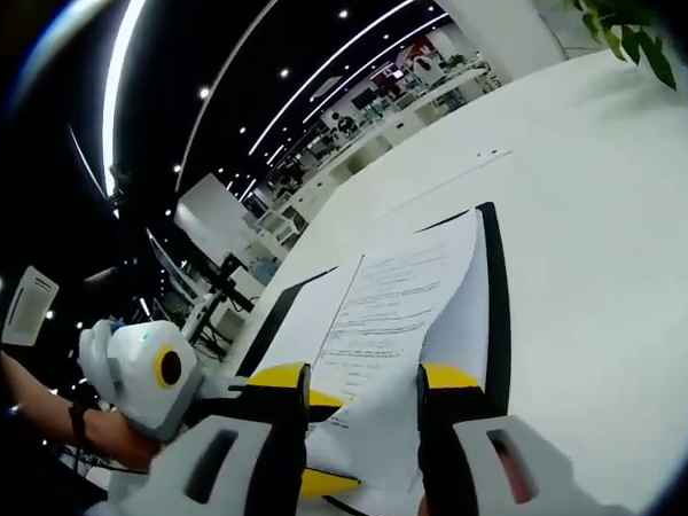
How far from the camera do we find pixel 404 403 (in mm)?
143

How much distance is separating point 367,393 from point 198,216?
4.876 metres

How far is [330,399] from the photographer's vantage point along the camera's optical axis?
0.614 feet

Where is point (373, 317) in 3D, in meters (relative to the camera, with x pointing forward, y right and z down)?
(0.243, 0.030, 0.061)

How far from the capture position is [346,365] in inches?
8.52

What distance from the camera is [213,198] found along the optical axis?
4.375 metres

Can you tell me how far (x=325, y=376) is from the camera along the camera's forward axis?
0.227m

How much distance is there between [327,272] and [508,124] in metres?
0.475

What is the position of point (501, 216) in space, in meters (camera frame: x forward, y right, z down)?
(0.213, 0.164, -0.045)

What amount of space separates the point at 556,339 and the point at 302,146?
19.460 ft

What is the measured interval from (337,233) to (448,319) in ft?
1.464

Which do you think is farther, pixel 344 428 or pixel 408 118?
pixel 408 118

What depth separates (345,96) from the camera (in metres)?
5.111

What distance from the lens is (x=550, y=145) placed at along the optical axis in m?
0.212

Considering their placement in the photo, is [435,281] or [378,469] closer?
[378,469]

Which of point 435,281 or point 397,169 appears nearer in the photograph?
point 435,281

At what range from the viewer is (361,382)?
7.36 inches

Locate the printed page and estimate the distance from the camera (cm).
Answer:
(408,289), 23.5 cm
